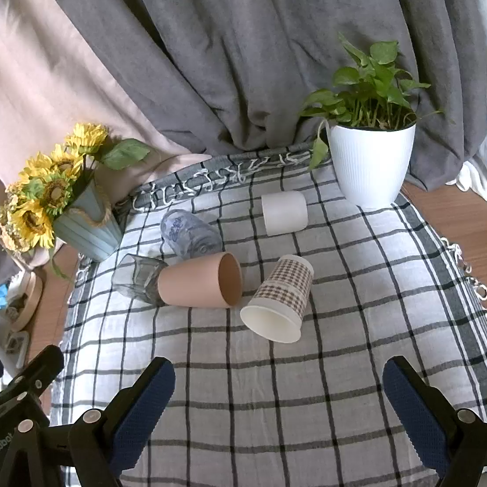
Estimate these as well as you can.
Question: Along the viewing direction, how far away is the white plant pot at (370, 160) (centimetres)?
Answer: Roughly 34.0 cm

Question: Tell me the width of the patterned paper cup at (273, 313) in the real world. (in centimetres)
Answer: Roughly 5.9 cm

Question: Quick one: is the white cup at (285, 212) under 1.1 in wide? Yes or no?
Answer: No

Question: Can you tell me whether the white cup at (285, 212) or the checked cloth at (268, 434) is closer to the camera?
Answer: The checked cloth

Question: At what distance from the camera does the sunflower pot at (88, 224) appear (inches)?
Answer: Roughly 16.3 in

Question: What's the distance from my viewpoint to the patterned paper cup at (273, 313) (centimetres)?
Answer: Roughly 28.6 cm

